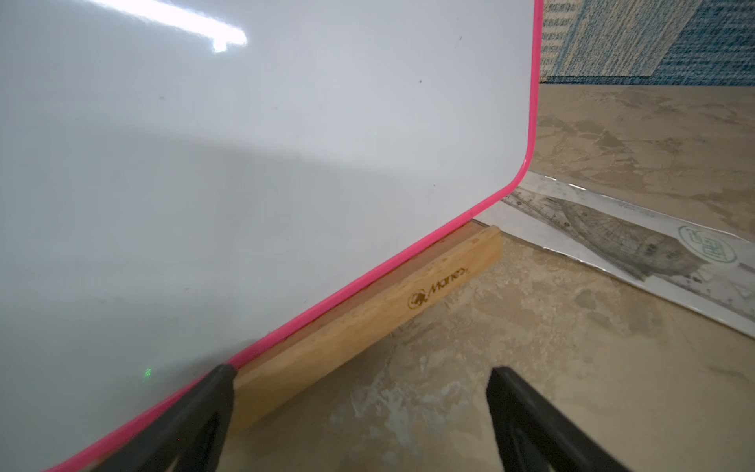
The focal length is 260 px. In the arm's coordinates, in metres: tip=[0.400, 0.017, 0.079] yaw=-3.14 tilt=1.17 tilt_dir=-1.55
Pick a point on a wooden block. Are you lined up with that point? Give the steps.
Wooden block: at (368, 314)
Spot straight below the gripper: (370, 408)
Offset right in the image ≈ 0.001 m
Offset up in the image ≈ 0.024 m
Image right, in the arm's axes = (cos(yaw), sin(yaw)) = (cos(-3.14), sin(-3.14)) = (-1.000, -0.002)
Image up, in the arm's axes = (-sin(yaw), cos(yaw)) = (0.002, -1.000)
Move = offset right × image right + offset up × image up = 0.001 × (-1.000, -0.002) + 0.024 × (0.002, -1.000) = (-0.001, -0.024) m
Goal = tip + move = (0.400, 0.017) + (-0.001, -0.024) = (0.399, -0.007) m
Distance to move = √((-0.001)² + (-0.024)²) = 0.024 m
Lined up (within 0.02 m)? 0.024 ≥ 0.02, so no
